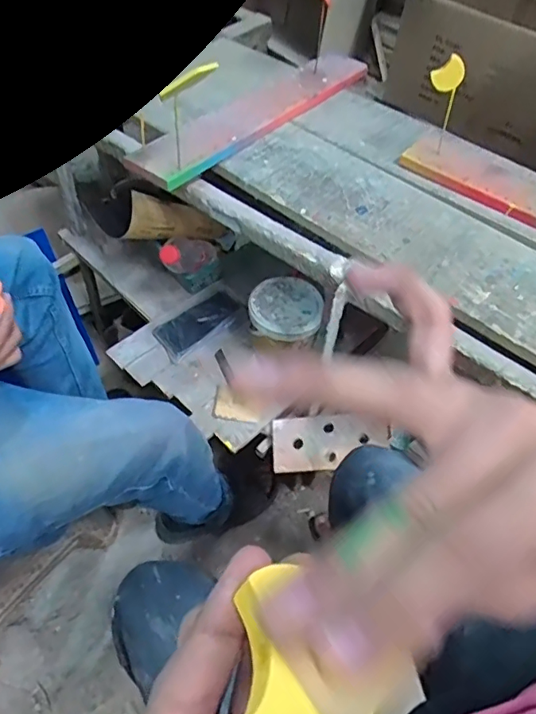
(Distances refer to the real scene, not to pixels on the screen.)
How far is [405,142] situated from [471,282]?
339 mm

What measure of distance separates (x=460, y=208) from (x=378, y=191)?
0.401 ft

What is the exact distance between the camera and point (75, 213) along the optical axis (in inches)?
43.96

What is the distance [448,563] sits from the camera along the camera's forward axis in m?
0.13

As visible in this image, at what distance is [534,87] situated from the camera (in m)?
1.22

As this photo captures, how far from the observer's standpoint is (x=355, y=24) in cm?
158.5

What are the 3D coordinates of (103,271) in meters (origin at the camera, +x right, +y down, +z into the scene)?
(-0.340, -0.177, 1.104)

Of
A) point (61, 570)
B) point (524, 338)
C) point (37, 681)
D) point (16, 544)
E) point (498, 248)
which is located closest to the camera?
point (16, 544)

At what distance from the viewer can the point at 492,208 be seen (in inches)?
30.01

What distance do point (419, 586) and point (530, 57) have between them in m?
1.39

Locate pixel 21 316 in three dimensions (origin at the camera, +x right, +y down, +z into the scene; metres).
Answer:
(-0.360, -0.059, 0.779)

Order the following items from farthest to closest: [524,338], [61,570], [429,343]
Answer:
[61,570], [524,338], [429,343]

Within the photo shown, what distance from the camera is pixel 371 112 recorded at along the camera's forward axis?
37.34 inches

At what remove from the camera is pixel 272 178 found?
31.36 inches

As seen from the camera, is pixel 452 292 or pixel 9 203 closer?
pixel 452 292

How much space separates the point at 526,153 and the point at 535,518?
1.48m

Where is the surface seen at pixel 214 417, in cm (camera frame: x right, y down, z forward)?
(-9.3, 10.4, 91.9)

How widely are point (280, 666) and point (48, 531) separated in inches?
20.68

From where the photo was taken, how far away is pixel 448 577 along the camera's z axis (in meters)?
0.13

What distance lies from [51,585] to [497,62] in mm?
1526

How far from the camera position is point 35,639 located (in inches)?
38.48

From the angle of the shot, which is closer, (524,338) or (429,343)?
(429,343)

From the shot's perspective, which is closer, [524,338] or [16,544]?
[16,544]
